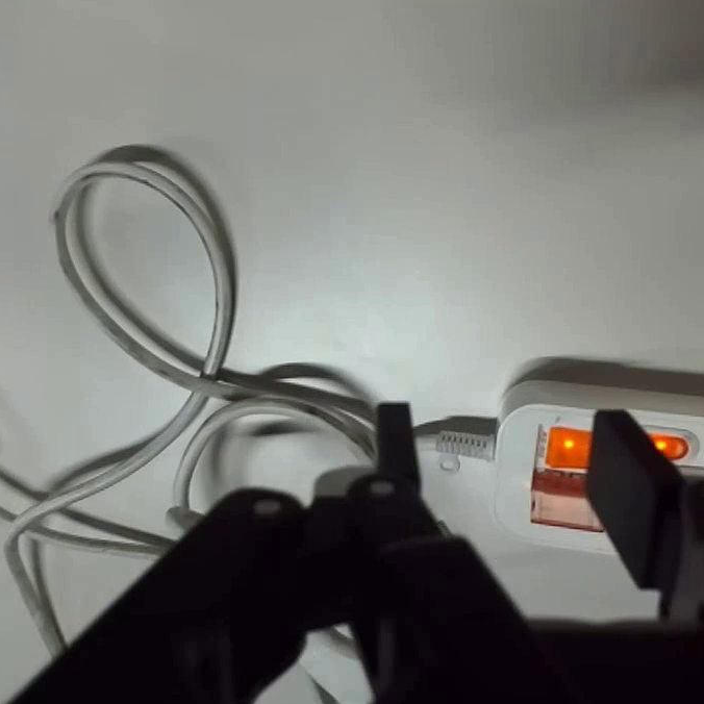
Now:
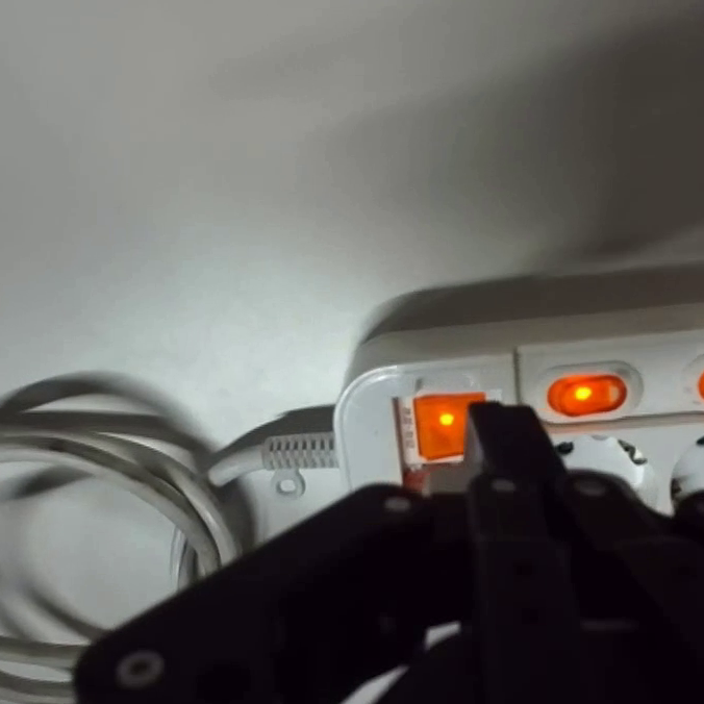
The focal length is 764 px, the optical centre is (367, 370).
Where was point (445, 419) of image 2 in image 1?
[568, 444]
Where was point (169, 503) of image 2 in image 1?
[370, 460]
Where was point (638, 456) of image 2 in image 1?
hidden
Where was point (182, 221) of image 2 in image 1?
[416, 281]
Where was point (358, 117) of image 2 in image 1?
[548, 240]
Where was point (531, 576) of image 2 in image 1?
on the gripper
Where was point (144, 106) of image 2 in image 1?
[410, 206]
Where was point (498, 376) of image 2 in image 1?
hidden
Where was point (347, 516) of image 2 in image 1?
on the gripper
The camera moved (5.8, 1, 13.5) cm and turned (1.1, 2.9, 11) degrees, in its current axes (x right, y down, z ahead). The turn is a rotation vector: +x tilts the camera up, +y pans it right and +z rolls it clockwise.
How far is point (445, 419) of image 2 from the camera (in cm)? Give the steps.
In image 1: (568, 444)
Lens distortion: small
With the camera's turn undone = (568, 444) rotated by (-1.1, -2.9, -11) degrees = (539, 422)
Shift in x = 539 - 445 = 94 px
Pixels from centre = 539 - 367 = 172 px
Depth = (focal length * move right - pixels from centre * move ahead) / shift = (764 * 5.8 - 172 * 13.5) / 94 = (4431.2 - 2322) / 94 = 2109.2 / 94 = 22.4 cm
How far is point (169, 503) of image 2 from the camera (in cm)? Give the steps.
In image 1: (370, 460)
Lens distortion: small
With the camera's turn undone = (370, 460) rotated by (-1.1, -2.9, -11) degrees = (350, 476)
Shift in x = 350 - 169 = 181 px
Pixels from centre = 350 - 367 = -17 px
Depth = (focal length * move right - pixels from centre * move ahead) / shift = (764 * 5.8 - (-17) * 13.5) / 181 = (4431.2 - (-229.5)) / 181 = 4660.7 / 181 = 25.7 cm
